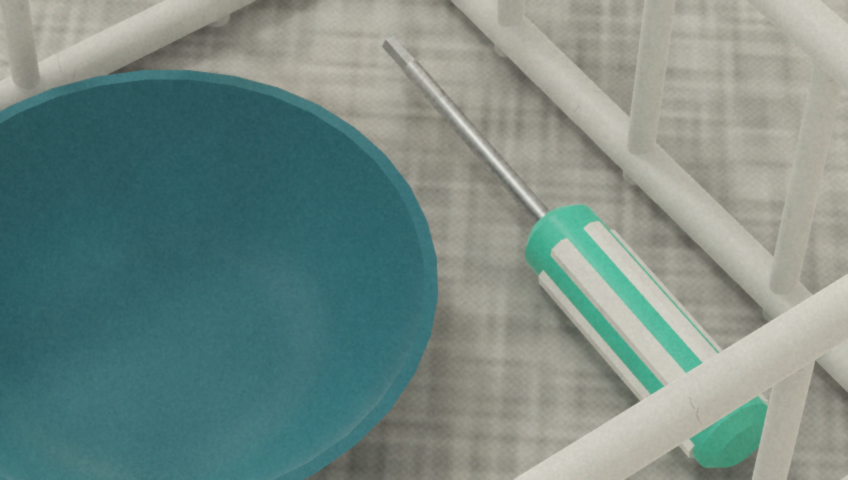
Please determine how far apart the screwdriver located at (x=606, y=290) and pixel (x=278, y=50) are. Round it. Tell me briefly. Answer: Around 12 centimetres.
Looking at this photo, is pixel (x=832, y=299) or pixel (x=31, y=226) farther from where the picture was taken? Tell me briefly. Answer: Pixel (x=31, y=226) is the more distant one.
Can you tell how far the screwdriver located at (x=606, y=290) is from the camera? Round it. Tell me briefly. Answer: Estimated at 56 centimetres.
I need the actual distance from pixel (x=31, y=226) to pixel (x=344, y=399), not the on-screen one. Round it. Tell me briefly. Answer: Just about 9 centimetres.
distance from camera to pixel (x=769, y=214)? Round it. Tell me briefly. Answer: It's about 60 centimetres away.
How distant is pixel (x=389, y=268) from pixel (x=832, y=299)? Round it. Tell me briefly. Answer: Approximately 13 centimetres.
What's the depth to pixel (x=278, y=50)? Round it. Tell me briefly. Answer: The depth is 63 centimetres.
